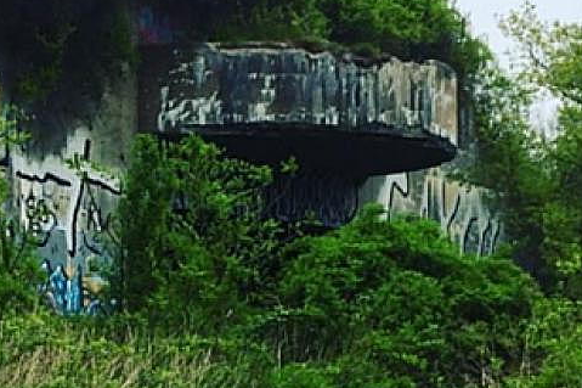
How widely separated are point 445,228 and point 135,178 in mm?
15215

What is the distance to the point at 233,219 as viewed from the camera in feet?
56.3

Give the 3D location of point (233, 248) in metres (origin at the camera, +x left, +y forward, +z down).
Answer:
(0.69, 16.75, 0.66)

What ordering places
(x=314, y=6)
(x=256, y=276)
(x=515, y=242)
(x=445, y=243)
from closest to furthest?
(x=256, y=276), (x=445, y=243), (x=314, y=6), (x=515, y=242)

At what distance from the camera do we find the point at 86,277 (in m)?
19.8

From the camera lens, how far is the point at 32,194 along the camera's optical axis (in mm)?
18979

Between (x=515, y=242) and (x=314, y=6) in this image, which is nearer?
(x=314, y=6)

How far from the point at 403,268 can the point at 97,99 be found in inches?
210

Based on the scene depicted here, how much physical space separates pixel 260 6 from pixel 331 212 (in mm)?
4144

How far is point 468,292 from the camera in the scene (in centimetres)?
1842

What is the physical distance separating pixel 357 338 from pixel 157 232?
289 centimetres

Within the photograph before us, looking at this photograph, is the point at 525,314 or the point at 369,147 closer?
the point at 525,314

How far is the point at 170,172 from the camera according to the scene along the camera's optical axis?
1667 centimetres

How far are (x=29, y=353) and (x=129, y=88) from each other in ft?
34.1

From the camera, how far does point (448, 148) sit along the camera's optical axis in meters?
23.7

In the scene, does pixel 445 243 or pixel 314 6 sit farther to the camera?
pixel 314 6

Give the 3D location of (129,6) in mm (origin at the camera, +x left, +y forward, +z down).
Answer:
(2492, 21302, -2884)

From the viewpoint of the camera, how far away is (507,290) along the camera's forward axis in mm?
19111

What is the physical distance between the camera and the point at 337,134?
70.5ft

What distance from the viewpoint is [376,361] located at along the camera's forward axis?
55.1ft

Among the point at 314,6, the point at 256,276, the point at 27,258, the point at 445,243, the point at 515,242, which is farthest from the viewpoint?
the point at 515,242

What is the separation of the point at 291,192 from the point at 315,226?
0.78m

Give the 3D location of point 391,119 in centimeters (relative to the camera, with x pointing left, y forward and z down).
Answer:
(-157, 2173, -115)
